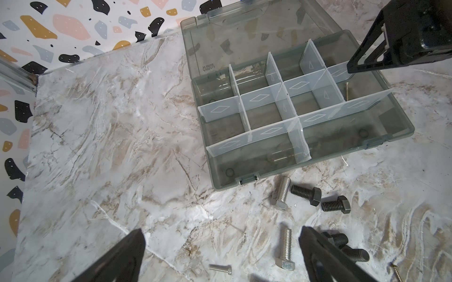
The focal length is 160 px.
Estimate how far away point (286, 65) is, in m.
0.32
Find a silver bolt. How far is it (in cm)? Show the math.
Position in the image: (222, 268)
Edge pixels: (209, 268), (231, 270)
Apparent size = sqrt((231 - 209)^2 + (270 - 268)^2) = 22 px
Actual size: about 3.5 cm
Depth = focal length * actual size / apparent size = 160 * 3.5 / 22 = 25.5 cm
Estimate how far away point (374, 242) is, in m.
0.23
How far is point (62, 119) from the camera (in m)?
0.37
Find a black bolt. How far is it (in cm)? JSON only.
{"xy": [313, 195], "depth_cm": 24.3}
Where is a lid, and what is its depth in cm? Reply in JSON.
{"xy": [233, 35], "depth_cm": 37.6}
